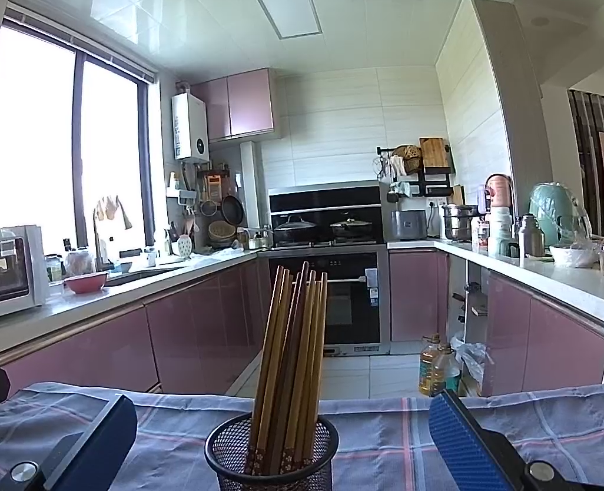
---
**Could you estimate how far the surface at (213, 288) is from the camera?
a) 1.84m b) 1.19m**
a) 1.84m

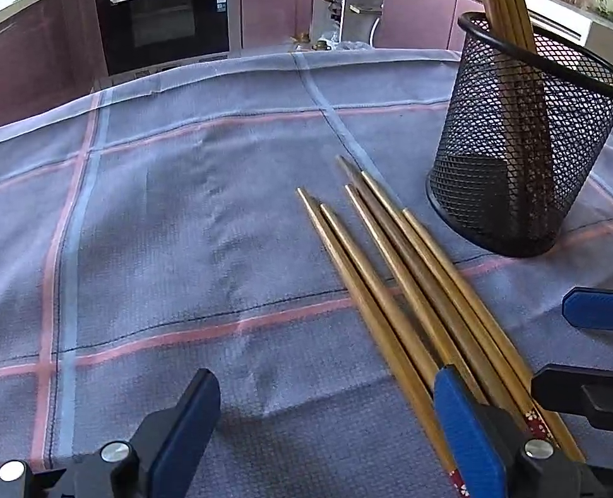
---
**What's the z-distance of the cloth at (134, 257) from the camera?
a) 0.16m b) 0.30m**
a) 0.16m

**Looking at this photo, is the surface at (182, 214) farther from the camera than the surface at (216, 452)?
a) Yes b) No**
a) Yes

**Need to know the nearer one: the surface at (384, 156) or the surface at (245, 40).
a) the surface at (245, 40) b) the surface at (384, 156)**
b) the surface at (384, 156)

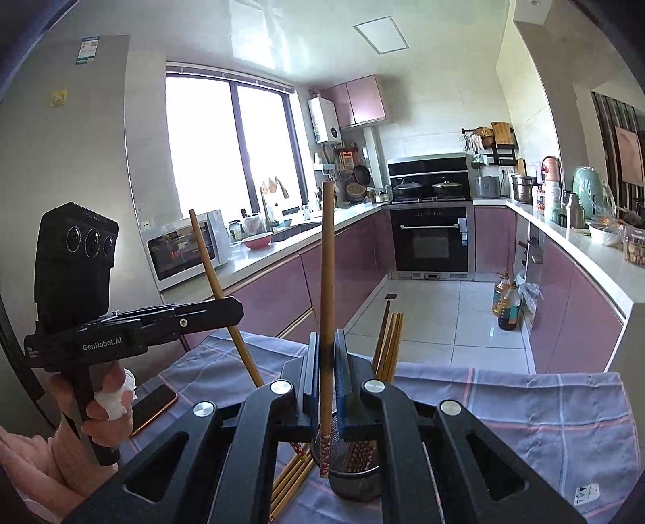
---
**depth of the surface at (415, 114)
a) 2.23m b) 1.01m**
a) 2.23m

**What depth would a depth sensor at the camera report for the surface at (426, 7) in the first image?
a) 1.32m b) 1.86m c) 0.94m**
b) 1.86m

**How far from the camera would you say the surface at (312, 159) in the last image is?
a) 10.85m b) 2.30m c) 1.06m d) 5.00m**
b) 2.30m

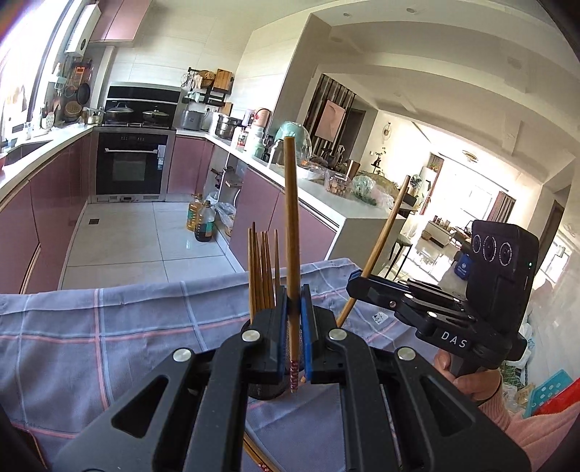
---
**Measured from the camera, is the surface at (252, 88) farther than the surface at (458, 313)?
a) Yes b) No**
a) Yes

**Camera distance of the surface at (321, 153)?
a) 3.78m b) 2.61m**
a) 3.78m

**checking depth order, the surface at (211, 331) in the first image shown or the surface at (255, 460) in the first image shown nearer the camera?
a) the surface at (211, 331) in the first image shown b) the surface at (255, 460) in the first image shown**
b) the surface at (255, 460) in the first image shown

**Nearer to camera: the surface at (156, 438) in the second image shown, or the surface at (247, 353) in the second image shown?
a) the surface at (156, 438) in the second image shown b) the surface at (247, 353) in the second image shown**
a) the surface at (156, 438) in the second image shown

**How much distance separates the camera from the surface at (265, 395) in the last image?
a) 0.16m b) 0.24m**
b) 0.24m

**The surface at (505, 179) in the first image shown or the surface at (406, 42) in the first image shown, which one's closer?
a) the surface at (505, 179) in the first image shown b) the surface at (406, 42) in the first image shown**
a) the surface at (505, 179) in the first image shown

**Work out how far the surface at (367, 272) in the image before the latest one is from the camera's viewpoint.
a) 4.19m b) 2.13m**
b) 2.13m

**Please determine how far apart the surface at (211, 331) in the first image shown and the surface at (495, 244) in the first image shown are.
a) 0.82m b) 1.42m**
b) 1.42m

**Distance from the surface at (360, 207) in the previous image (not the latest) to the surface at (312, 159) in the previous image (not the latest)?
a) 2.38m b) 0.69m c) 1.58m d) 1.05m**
b) 0.69m

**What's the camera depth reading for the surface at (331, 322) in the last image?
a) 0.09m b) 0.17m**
a) 0.09m

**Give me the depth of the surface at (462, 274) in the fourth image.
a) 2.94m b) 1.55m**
a) 2.94m

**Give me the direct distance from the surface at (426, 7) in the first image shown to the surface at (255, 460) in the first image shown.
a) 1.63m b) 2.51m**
b) 2.51m

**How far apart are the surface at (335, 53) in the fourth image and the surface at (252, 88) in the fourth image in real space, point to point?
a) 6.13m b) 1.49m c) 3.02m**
b) 1.49m

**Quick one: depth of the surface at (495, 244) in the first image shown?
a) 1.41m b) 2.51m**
a) 1.41m

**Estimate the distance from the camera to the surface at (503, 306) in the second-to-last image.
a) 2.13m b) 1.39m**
b) 1.39m

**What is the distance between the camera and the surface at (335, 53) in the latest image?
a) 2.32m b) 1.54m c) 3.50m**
a) 2.32m

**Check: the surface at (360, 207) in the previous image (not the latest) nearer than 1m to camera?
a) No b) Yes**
a) No

